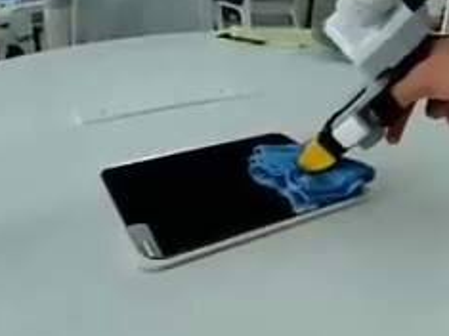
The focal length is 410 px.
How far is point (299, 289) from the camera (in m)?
0.303
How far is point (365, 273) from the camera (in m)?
0.323
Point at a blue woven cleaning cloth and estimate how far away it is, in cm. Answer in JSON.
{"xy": [274, 161], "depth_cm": 42.4}
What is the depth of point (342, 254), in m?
0.340
